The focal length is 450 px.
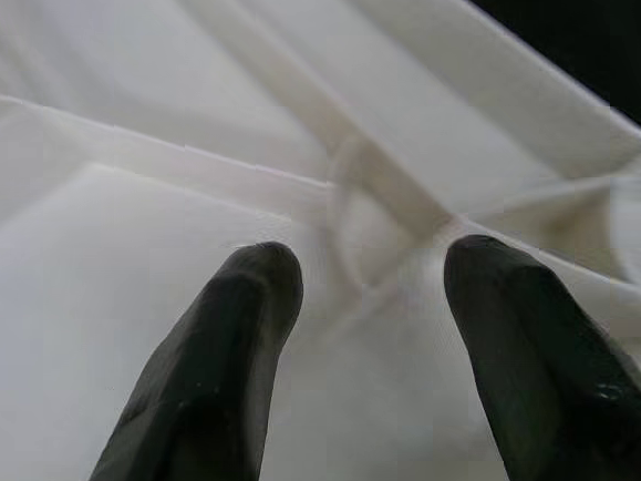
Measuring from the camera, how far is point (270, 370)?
81 mm

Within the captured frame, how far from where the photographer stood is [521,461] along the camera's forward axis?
6.4 cm

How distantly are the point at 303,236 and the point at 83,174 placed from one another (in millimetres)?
82

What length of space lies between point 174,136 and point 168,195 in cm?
2.4

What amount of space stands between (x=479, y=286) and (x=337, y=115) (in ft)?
0.28

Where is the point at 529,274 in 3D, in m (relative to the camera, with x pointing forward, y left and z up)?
(0.073, -0.034, -0.006)

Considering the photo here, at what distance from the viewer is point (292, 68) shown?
159 mm

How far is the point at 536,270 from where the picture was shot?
0.242 ft

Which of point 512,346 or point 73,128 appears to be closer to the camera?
point 512,346

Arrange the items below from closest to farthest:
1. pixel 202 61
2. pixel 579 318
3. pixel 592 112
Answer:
pixel 579 318
pixel 592 112
pixel 202 61

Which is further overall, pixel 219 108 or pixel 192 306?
pixel 219 108

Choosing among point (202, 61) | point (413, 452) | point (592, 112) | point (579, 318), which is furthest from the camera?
point (202, 61)

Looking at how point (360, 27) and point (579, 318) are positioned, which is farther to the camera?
point (360, 27)

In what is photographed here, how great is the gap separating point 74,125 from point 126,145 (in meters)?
0.02

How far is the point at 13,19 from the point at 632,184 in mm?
218

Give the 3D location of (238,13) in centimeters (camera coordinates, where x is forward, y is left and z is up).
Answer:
(17.0, 3.1, 8.7)

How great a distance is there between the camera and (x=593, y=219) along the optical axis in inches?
4.87

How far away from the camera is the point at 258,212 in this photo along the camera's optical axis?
14.1 cm

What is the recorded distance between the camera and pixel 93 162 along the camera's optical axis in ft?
0.51

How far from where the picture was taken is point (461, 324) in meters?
0.09

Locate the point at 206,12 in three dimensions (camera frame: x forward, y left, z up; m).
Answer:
(0.172, 0.044, 0.088)

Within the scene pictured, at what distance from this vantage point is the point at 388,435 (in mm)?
97

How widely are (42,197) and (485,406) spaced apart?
0.15 meters
